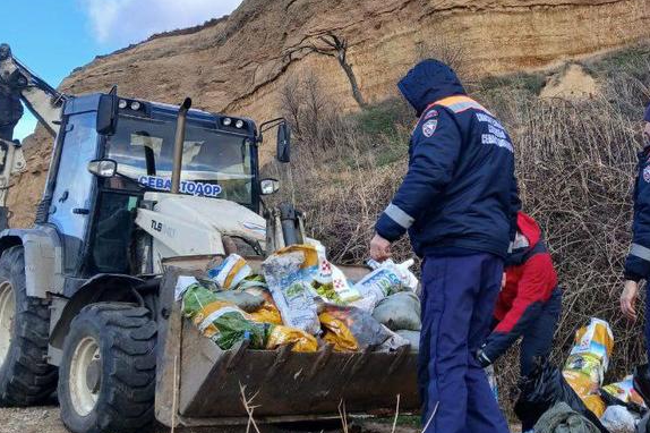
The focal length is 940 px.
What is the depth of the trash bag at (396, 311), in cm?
563.5
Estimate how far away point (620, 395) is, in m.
5.723
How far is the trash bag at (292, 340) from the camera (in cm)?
481.6
